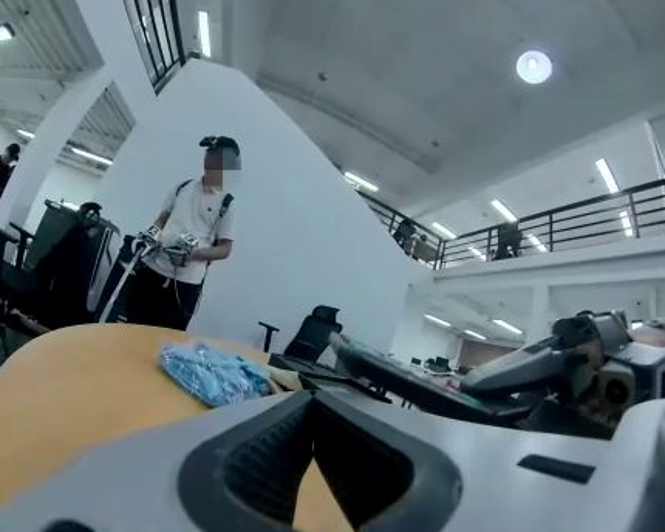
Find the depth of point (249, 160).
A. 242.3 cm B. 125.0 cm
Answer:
A
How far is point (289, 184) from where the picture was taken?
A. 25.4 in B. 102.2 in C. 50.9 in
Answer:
B
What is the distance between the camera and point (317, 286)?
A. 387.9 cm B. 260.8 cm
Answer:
B
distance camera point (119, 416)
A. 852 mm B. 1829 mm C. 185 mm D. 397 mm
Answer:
C
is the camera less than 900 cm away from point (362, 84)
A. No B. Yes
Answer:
B
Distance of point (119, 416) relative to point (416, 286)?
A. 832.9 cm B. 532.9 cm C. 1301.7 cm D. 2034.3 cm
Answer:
B
